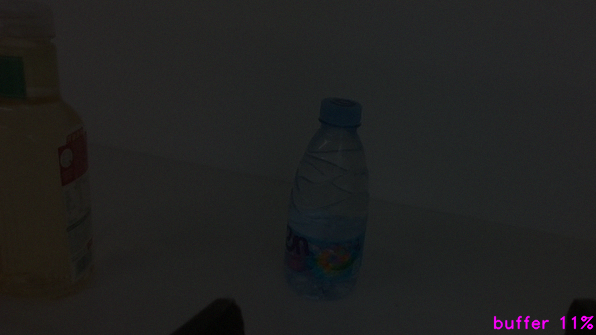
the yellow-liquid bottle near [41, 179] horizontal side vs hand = Left.
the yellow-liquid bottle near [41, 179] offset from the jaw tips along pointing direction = 0.245 metres.
